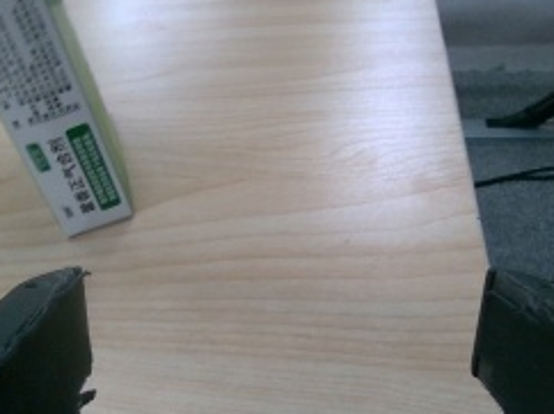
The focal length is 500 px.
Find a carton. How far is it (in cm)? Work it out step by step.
Position in the image: (44, 108)
Opposite edges: (3, 120), (88, 75)
Span in the image = √((88 - 3)² + (120 - 75)²) = 96 px
Actual span ≈ 3.0 cm
Depth = focal length · actual span / span in the image = 500 · 3.0 / 96 = 15.6 cm
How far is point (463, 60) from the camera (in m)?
1.482
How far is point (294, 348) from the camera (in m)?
0.149
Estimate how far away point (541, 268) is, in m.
0.927
